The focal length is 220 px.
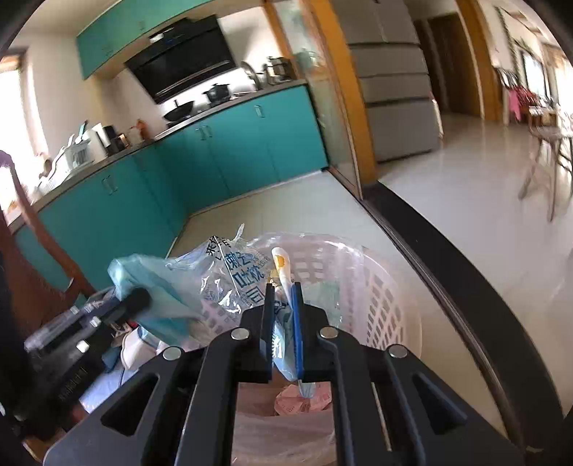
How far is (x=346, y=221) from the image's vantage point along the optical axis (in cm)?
116.1

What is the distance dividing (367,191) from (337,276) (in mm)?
1154

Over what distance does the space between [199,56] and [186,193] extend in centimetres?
126.4

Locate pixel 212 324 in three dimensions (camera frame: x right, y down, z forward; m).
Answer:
(-0.056, 0.069, 0.153)

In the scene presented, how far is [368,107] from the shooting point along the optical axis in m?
1.36

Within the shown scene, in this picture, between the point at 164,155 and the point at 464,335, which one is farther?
the point at 164,155

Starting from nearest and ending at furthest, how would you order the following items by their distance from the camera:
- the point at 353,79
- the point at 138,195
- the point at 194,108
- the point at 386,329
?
the point at 386,329
the point at 353,79
the point at 138,195
the point at 194,108

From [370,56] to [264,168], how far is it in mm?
1225

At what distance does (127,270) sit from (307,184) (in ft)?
5.37

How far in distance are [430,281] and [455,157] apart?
142.5cm

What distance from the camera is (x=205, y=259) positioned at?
172 mm

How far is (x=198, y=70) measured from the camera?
1522 mm

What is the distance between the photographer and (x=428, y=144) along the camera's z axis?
152.6cm

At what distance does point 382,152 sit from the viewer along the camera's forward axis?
5.062 feet

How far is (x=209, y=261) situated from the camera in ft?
0.56

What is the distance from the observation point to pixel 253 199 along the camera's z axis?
1746mm

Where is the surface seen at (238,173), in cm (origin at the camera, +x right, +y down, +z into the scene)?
(-38.0, -46.8, 170.5)

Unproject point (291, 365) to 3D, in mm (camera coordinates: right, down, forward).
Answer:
(3, 80, 117)

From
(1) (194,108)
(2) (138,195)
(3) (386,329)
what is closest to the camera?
(3) (386,329)

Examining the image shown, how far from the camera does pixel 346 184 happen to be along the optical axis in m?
1.42

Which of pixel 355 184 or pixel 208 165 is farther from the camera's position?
pixel 208 165

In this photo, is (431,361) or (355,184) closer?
(431,361)

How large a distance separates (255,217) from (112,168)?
98.0 cm
